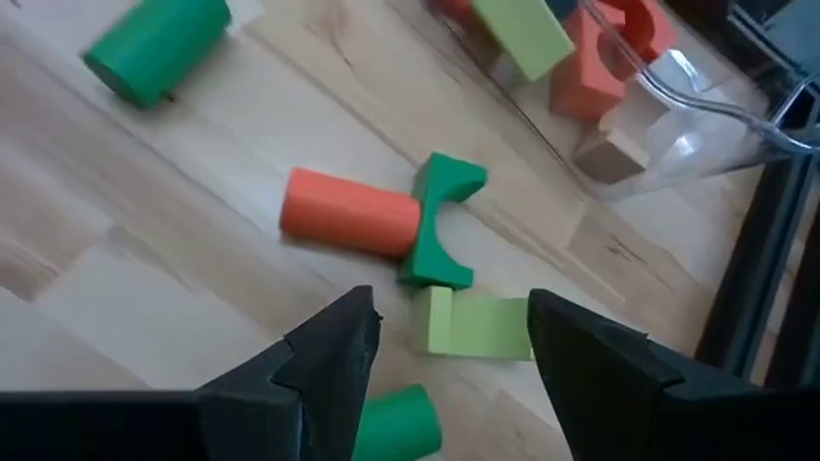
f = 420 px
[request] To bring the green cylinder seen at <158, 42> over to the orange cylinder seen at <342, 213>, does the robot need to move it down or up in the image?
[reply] down
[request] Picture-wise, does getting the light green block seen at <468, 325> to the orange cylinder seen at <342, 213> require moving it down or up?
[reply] up
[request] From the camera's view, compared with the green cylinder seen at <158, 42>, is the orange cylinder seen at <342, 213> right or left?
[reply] right
